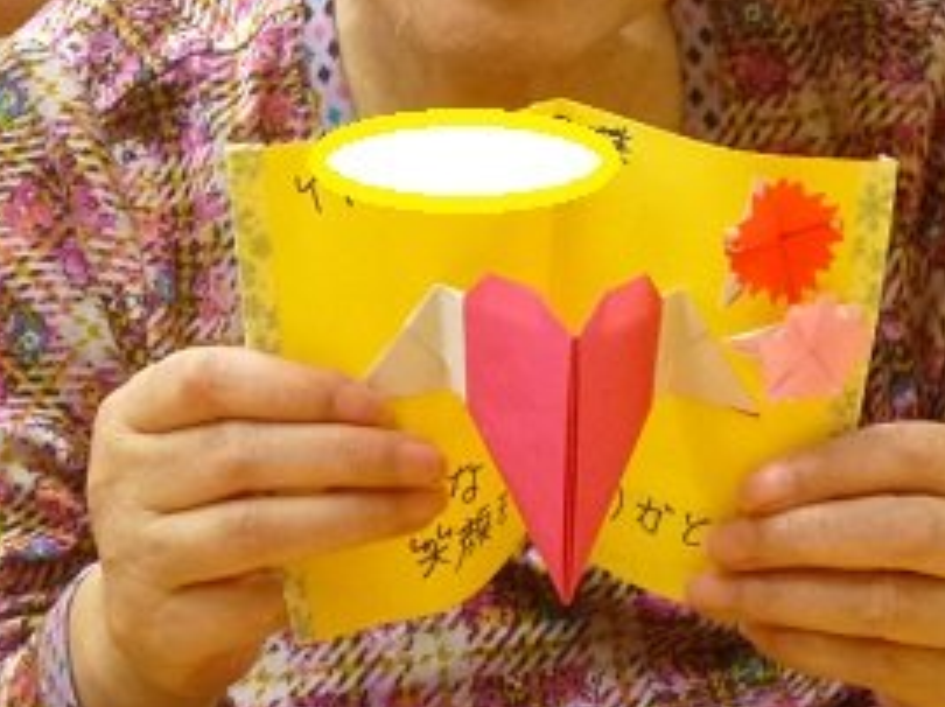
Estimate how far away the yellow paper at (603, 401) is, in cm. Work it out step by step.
Edge pixels: (244, 337), (877, 337)
True size ~ 16.0 cm
Size in pixels = 877 - 244 = 633 px
Focal length ~ 2450 px
Distance = focal length * true size / size in pixels = 2450 * 16.0 / 633 = 61.9 cm
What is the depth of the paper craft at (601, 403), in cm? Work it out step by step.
Edge pixels: (244, 333), (876, 333)
True size ~ 16.0 cm
Size in pixels = 876 - 244 = 632 px
Distance = focal length * true size / size in pixels = 2450 * 16.0 / 632 = 62.0 cm
